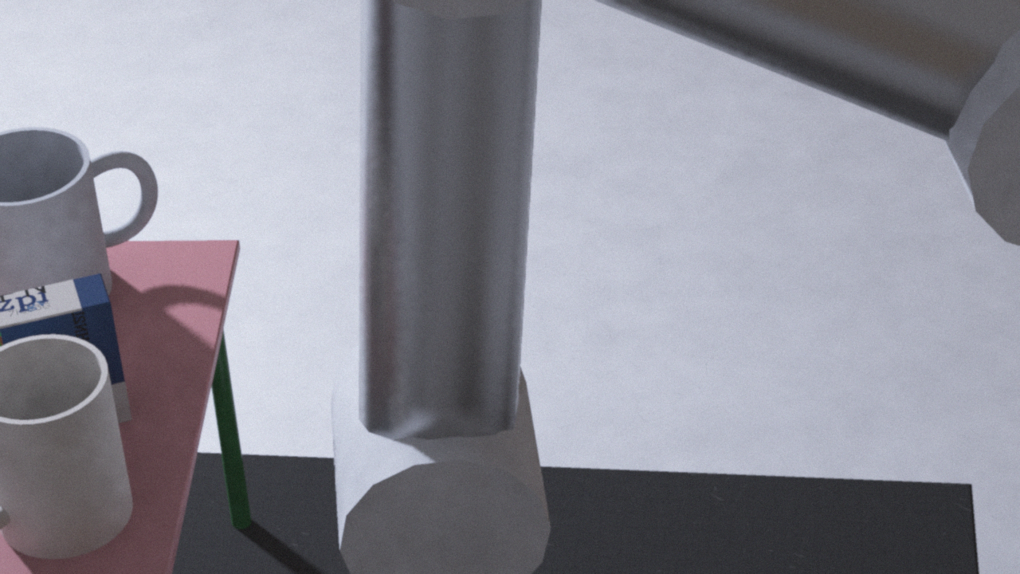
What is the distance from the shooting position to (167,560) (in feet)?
3.715

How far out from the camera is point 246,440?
2514mm

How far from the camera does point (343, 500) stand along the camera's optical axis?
1.136m

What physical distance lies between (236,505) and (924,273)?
4.752ft

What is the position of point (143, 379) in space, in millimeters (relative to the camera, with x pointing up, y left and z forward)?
(-50, 198, 1243)

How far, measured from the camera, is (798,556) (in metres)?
1.399

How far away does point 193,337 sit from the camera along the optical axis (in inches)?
50.03

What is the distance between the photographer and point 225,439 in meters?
1.390

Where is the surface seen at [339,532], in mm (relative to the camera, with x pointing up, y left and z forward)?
(-122, 84, 1142)

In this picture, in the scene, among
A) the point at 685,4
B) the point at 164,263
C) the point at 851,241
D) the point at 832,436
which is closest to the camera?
the point at 685,4

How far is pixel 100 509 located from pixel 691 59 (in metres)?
2.056

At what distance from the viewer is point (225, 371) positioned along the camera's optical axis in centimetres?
135.9

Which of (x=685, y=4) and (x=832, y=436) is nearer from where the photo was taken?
(x=685, y=4)

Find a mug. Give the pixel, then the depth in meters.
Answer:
[63,216], 1.244 meters

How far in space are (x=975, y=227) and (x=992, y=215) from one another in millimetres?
1806

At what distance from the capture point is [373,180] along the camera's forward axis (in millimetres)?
1050

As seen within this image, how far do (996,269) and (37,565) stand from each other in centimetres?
177.2

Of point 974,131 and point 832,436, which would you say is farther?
point 832,436
